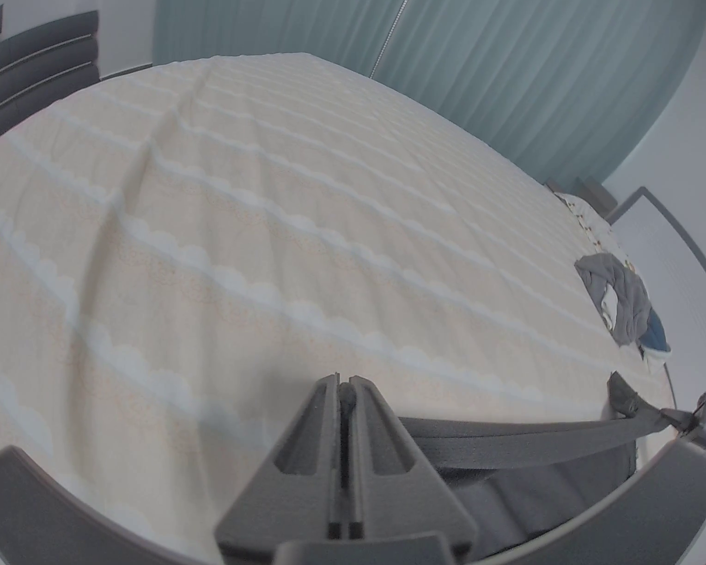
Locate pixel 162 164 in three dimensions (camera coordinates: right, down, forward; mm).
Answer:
(-182, -109, 171)

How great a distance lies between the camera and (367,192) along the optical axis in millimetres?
266

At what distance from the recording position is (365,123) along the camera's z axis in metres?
0.406

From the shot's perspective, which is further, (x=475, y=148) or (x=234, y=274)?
(x=475, y=148)

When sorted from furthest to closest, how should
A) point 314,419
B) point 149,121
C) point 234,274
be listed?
point 149,121 > point 234,274 > point 314,419

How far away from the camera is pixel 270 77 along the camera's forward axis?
0.403 m

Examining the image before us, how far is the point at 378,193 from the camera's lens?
0.897ft

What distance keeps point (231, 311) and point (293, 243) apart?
74mm

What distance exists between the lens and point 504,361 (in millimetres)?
208

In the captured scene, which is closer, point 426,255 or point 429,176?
point 426,255

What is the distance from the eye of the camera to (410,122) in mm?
543

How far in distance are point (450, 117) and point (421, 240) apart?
1335 mm

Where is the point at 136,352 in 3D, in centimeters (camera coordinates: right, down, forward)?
(-11.9, 4.2, 10.1)

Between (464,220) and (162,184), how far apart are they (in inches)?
14.46

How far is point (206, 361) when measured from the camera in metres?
0.118

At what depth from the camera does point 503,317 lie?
0.242 metres

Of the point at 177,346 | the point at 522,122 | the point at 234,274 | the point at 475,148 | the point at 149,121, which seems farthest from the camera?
the point at 522,122

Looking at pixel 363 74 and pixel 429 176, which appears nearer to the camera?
pixel 429 176

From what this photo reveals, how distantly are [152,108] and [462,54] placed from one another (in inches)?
55.81

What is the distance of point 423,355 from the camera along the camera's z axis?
178mm

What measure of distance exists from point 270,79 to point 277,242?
1.567 ft

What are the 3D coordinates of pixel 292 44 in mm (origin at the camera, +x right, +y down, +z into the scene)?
(-334, -1353, 946)

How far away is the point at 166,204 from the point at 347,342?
0.178m
